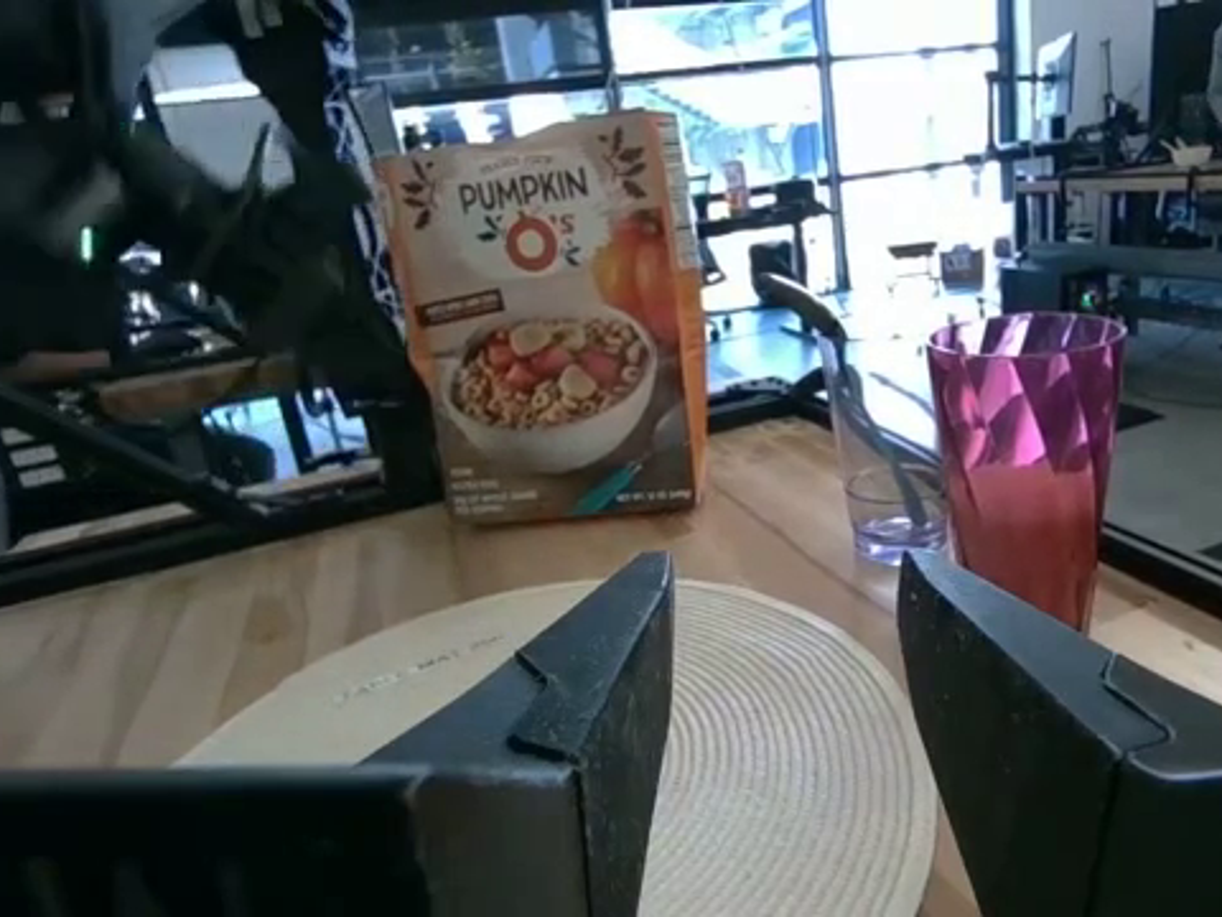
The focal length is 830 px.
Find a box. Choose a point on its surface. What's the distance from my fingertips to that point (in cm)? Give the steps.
Where the fingertips would meet: pixel (808, 597), depth ≈ 10.9 cm
Box: pixel (540, 233), depth ≈ 58.3 cm
Ahead = object depth − fingertip depth = 58.3 − 10.9 = 47.4 cm
Right of the fingertips ≈ -14.2 cm
Down from the fingertips ≈ -17.5 cm
Straight-line distance = √(ahead² + right² + down²) = √(47.4² + (-14.2)² + (-17.5)²) = 52.5 cm
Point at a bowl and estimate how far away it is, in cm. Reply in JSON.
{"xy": [546, 449], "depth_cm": 62.5}
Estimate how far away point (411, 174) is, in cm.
57.2
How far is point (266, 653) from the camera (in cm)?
51.4
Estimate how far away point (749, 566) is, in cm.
54.3
